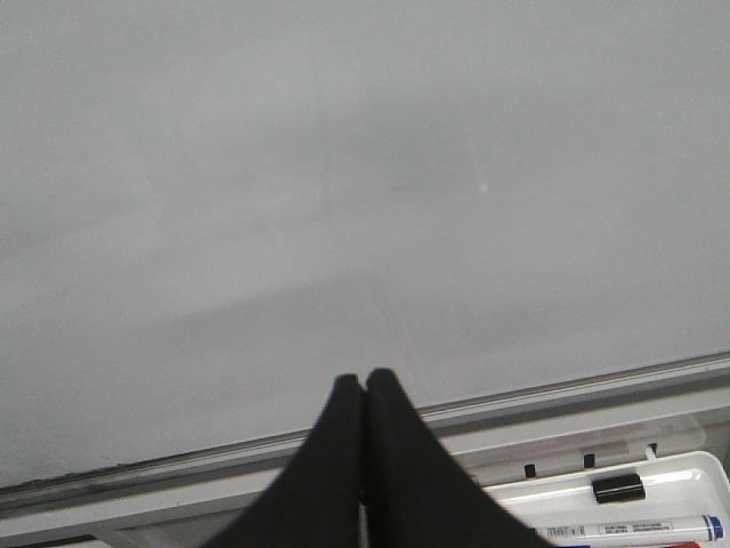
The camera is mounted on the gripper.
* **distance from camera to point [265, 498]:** 7.1 centimetres.
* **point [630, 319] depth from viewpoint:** 26.9 centimetres.
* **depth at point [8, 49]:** 17.1 centimetres.
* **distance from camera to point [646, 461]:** 37.8 centimetres.
